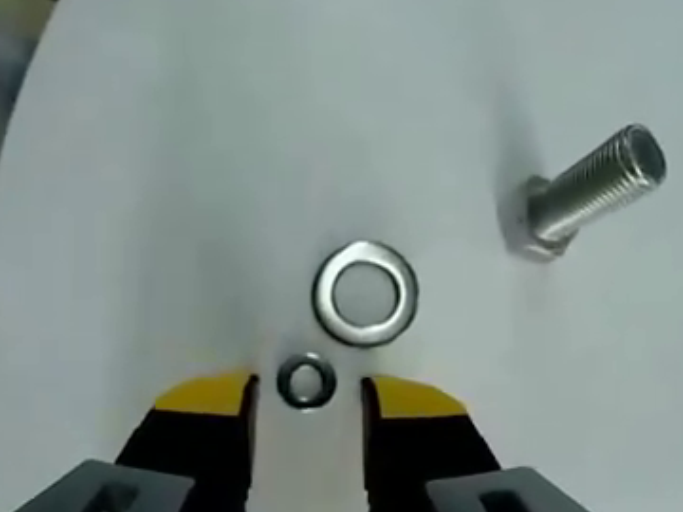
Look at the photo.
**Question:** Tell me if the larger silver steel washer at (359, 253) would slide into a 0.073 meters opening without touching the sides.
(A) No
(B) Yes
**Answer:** B

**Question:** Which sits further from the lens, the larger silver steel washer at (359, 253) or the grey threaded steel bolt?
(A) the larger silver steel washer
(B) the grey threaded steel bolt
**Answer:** A

